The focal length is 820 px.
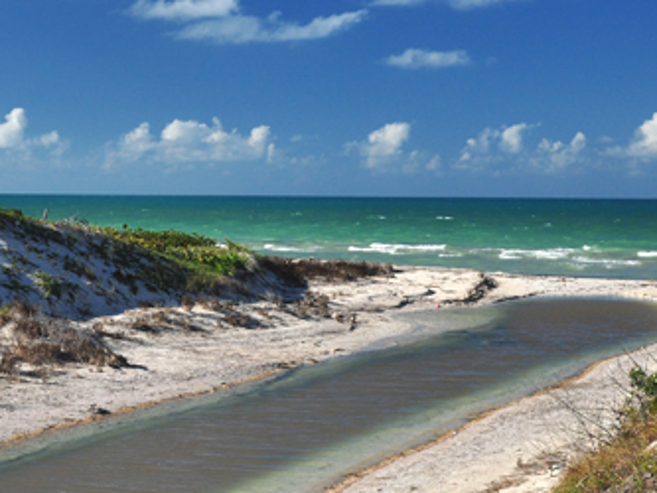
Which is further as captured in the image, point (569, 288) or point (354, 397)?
point (569, 288)

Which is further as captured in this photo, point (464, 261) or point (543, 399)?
point (464, 261)

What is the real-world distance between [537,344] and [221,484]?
18.8 meters

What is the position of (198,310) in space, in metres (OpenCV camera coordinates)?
(-4.86, 2.40, 29.82)

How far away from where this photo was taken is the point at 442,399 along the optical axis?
19.6m

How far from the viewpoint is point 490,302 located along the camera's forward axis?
4237cm

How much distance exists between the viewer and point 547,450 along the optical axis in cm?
1360

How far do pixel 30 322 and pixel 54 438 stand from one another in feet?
26.0

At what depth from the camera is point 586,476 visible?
31.2ft

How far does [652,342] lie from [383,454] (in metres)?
17.8

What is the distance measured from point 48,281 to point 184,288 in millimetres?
7011

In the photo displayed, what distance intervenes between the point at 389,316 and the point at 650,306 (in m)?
14.3

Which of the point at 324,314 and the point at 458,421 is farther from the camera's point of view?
the point at 324,314

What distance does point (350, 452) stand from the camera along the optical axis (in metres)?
14.7

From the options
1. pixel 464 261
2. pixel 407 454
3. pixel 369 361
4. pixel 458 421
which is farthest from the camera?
pixel 464 261

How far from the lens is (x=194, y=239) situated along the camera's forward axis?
44.2 meters

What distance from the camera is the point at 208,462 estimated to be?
13.7 m

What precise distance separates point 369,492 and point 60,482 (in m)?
4.78

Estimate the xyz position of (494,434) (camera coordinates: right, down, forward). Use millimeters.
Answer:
(2967, 3479, 15351)

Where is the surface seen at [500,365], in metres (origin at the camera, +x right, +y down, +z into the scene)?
(4.89, 3.53, 24.59)

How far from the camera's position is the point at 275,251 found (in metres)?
70.1

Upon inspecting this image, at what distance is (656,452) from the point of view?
9.75m

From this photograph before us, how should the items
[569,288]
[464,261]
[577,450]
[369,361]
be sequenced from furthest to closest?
[464,261]
[569,288]
[369,361]
[577,450]
